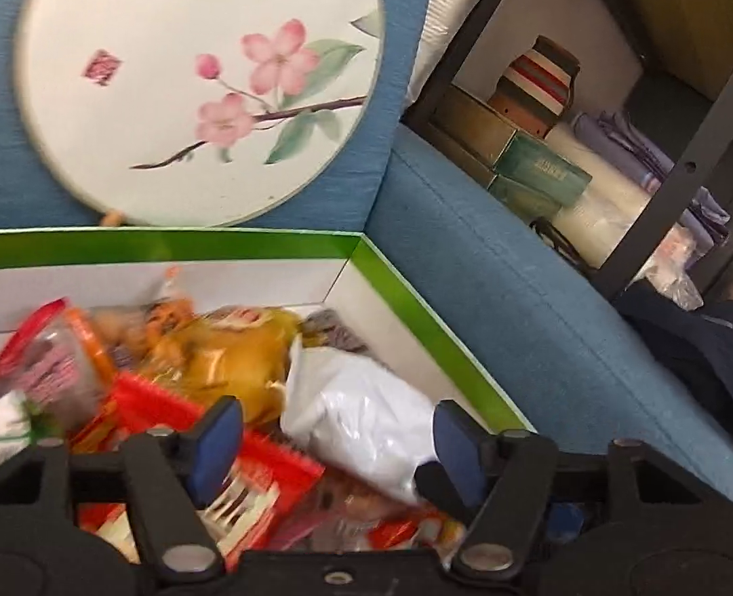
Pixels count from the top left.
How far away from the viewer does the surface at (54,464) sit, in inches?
Depth: 3.0 inches.
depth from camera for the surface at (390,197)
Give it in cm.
Approximately 36.8 centimetres.
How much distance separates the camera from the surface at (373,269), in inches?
About 13.7 inches.
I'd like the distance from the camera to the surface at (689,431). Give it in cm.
Depth: 25.1 centimetres.
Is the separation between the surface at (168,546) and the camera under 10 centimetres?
yes
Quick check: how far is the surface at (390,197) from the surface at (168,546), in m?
Estimated: 0.329 metres.
